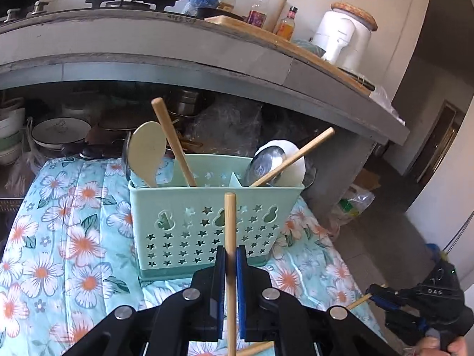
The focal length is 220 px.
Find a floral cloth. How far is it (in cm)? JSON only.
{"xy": [67, 267], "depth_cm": 20.4}
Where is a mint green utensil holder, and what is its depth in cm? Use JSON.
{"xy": [177, 218], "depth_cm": 20.1}
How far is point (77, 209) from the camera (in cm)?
27.0
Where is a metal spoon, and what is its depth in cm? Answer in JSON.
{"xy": [270, 158], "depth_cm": 21.9}
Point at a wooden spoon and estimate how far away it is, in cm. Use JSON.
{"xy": [148, 143], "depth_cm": 21.3}
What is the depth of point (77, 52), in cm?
18.8
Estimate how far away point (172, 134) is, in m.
0.14
